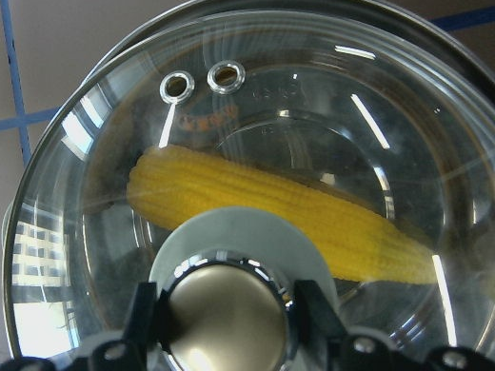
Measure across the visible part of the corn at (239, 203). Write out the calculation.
Actual size ≈ 15.8 cm
Edge pixels: (130, 172), (432, 260)
Apparent size = √((432 - 130)² + (260 - 172)²) = 315 px
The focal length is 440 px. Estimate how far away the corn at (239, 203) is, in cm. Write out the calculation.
Distance = focal length · actual size / apparent size = 440 · 15.8 / 315 = 22.1 cm
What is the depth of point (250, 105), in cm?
23.2
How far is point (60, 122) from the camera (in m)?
0.22
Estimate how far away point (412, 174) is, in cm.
21.3
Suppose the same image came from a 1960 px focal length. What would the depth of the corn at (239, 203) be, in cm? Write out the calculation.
Distance = focal length · actual size / apparent size = 1960 · 15.8 / 315 = 98.3 cm
